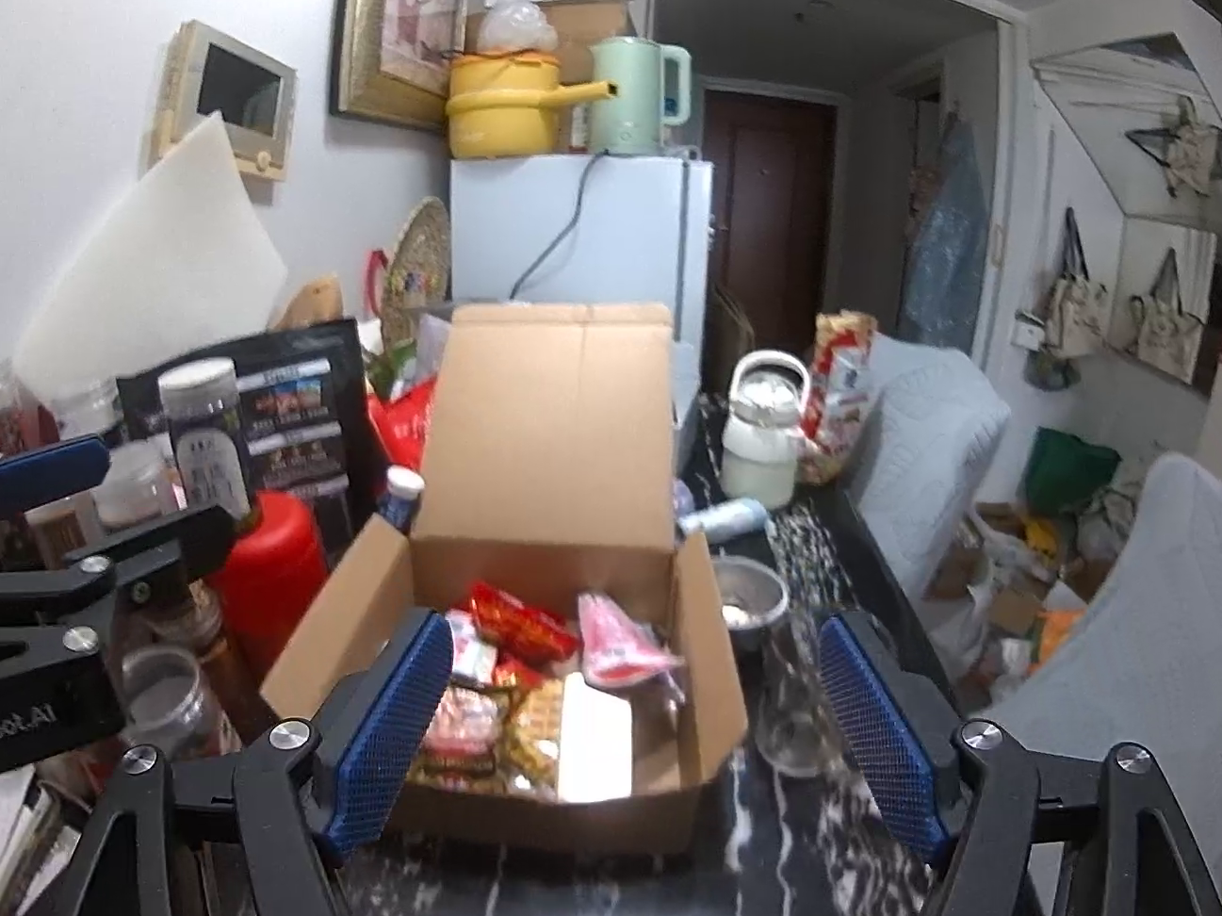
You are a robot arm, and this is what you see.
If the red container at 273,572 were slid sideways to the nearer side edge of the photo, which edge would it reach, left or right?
left
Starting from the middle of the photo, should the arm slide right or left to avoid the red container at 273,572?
right
